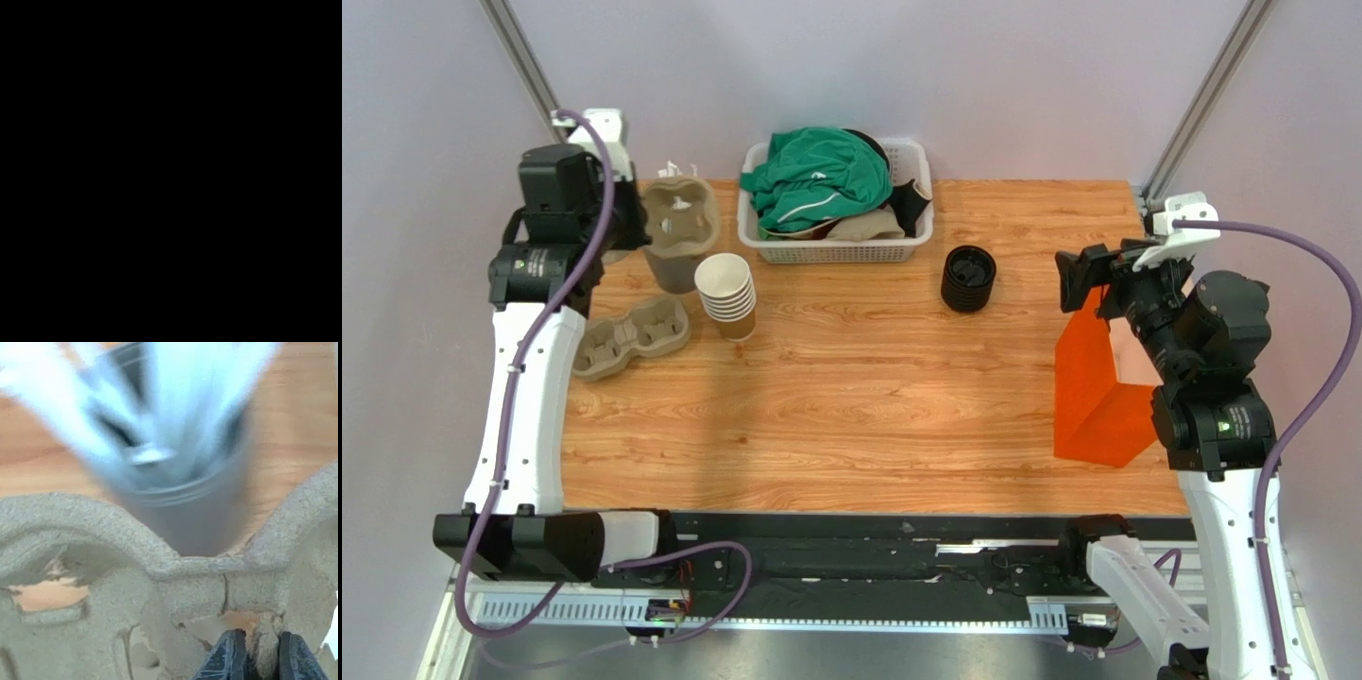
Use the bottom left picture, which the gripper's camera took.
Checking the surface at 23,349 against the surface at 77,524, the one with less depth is the surface at 77,524.
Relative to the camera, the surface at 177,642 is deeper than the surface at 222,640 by 2.0 cm.
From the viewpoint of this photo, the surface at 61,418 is 36.4 cm away.
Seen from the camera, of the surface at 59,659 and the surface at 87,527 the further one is the surface at 59,659.
